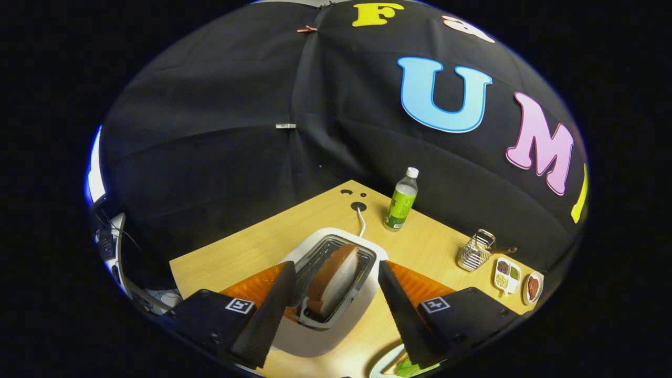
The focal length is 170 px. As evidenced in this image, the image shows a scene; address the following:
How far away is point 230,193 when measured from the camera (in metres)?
0.669

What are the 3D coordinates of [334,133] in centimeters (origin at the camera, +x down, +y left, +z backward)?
(-32.3, 2.8, -73.1)

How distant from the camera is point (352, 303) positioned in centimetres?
15.0

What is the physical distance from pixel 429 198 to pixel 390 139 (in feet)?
0.960

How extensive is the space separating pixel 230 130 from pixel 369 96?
1.887 ft

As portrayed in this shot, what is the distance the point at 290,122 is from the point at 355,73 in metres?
0.404

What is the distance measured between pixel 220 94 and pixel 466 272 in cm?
108.3

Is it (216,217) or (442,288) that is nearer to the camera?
(442,288)

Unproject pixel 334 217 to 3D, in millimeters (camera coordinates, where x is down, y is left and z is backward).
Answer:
(77, 20, -545)

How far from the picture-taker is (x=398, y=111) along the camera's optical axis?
1.721 ft

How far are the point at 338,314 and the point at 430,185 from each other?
58.1 centimetres

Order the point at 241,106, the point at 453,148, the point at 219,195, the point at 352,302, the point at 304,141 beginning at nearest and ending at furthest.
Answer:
the point at 352,302 < the point at 453,148 < the point at 241,106 < the point at 219,195 < the point at 304,141

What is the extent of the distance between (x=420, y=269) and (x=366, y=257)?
0.886 ft

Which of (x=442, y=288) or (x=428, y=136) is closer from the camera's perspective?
(x=442, y=288)

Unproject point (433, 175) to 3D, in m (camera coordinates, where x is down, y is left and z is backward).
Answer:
(-0.084, -0.335, -0.554)

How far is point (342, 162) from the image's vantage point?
773mm

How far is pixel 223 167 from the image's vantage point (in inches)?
23.56

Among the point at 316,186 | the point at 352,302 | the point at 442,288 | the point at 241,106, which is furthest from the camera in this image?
the point at 316,186

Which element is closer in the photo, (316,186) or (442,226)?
(442,226)

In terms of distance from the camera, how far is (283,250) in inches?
16.07

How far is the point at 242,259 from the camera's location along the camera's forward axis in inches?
14.16

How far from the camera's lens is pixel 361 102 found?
58.6cm

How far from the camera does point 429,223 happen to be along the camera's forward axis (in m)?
0.550
